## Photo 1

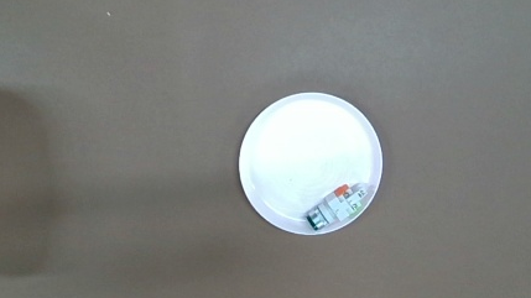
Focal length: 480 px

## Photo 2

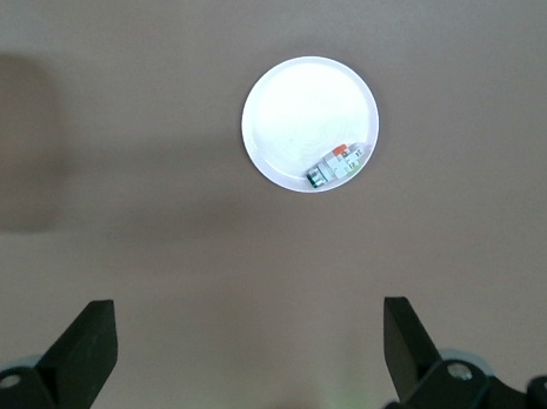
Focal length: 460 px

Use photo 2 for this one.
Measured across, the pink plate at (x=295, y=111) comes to 18.5 cm.
